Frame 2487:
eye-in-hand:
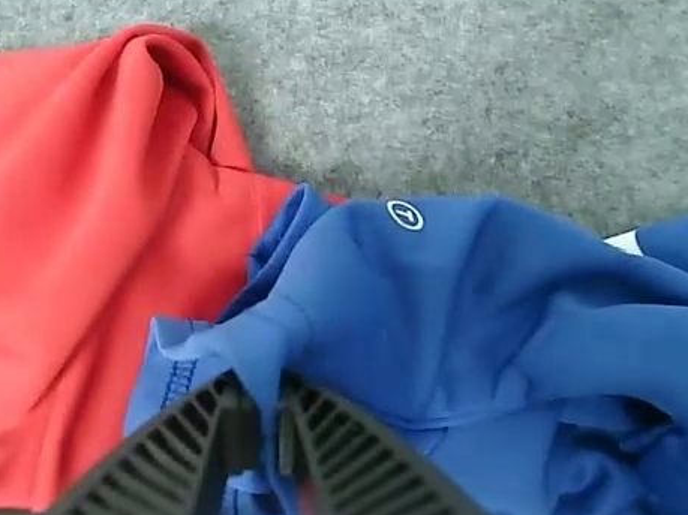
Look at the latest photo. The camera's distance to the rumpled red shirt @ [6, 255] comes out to 196 mm.
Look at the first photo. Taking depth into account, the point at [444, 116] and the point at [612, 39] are 67 mm apart.
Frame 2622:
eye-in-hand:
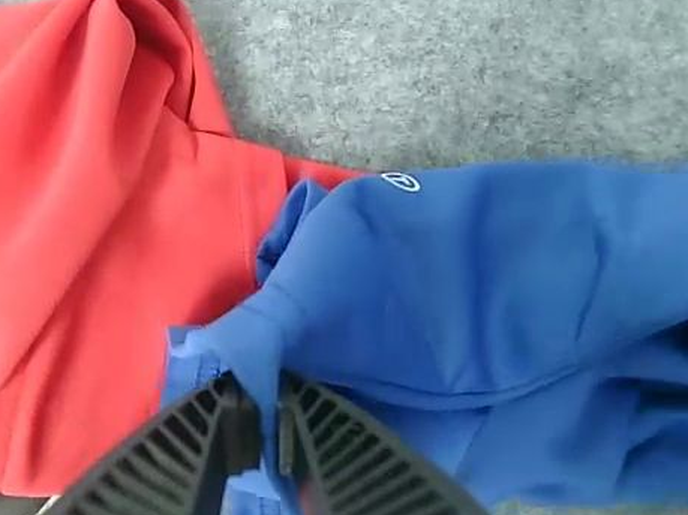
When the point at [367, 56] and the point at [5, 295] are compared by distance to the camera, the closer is the point at [5, 295].
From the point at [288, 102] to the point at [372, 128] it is 34 mm.
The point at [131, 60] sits 208 mm from the camera.
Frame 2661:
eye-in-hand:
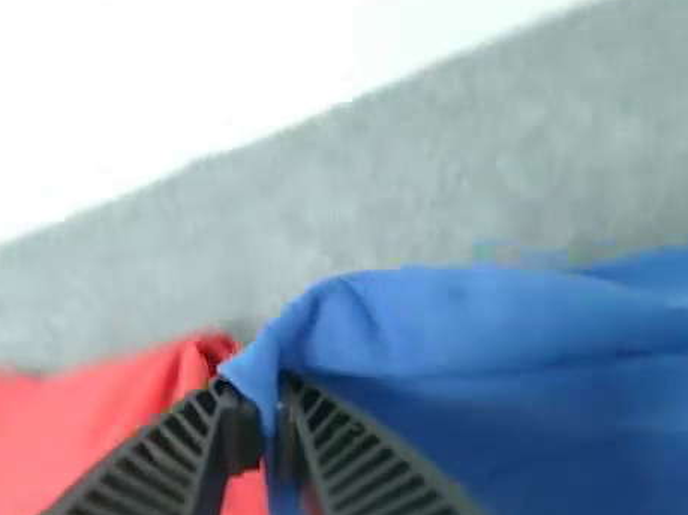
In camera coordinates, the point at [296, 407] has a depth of 118 mm.
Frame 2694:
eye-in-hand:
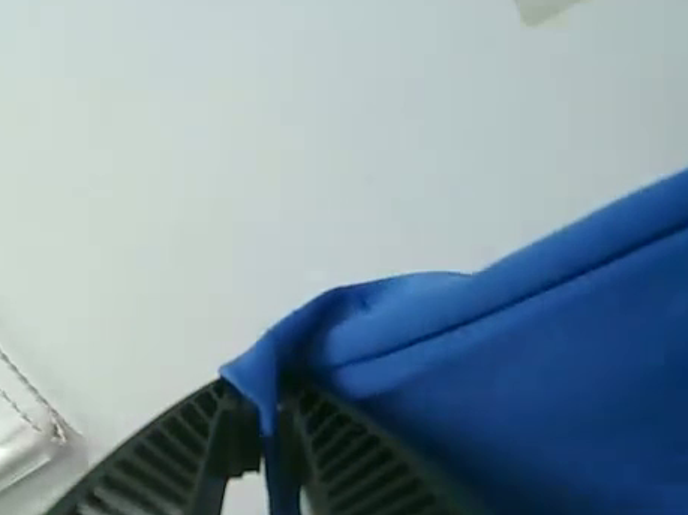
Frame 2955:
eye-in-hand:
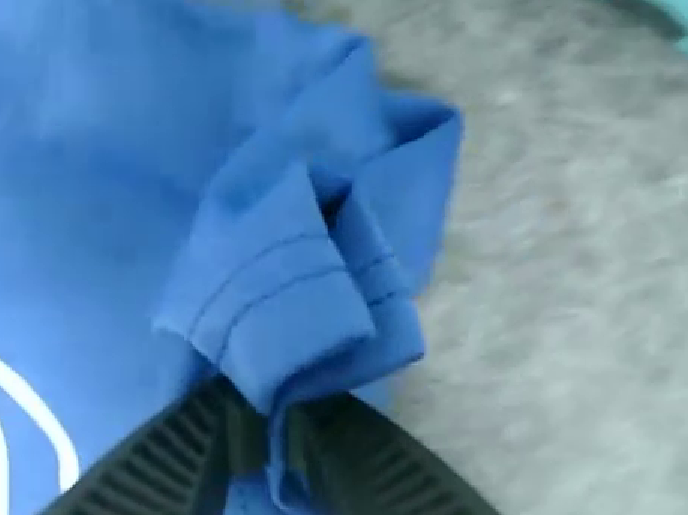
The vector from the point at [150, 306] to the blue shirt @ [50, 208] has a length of 33 mm.
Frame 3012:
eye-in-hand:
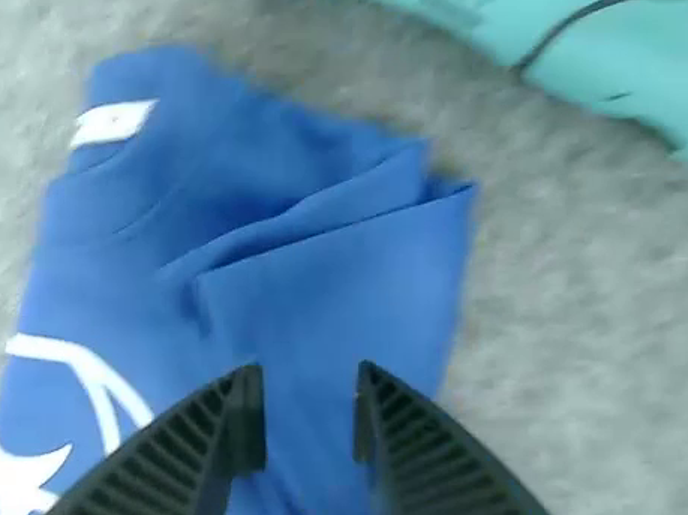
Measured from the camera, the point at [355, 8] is 225 mm away.
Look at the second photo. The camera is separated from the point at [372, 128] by 252 mm.
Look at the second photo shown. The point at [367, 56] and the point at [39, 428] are 171 mm apart.
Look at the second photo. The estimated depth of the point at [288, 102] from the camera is 257 mm.
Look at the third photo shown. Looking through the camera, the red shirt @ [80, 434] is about 347 mm away.
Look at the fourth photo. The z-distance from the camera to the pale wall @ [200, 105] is 579 mm.
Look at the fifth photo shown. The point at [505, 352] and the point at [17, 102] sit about 130 mm from each other.
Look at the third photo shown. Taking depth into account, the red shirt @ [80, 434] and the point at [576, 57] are 389 mm apart.
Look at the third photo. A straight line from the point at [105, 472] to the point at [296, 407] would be 35 mm long.
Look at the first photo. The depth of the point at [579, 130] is 259 mm.
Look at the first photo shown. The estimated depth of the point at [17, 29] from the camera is 298 mm.
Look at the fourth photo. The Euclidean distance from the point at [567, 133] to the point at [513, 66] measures 76 mm.
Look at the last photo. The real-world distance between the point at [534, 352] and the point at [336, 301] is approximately 62 mm.
